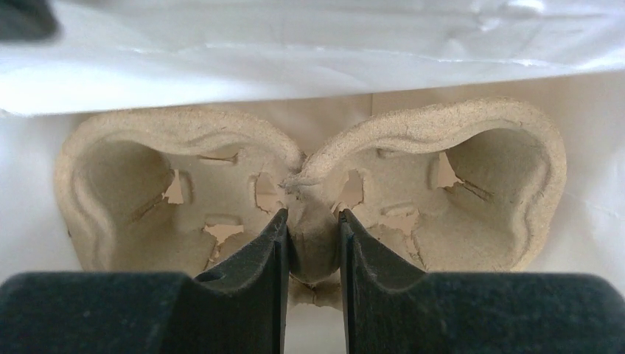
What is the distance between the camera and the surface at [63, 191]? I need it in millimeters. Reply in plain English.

It's roughly 128 mm from the lens.

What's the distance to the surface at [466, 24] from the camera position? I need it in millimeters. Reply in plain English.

130 mm from the camera.

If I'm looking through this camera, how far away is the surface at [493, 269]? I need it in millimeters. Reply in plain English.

Depth: 147 mm.

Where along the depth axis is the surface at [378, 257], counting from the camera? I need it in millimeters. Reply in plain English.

88 mm, roughly.

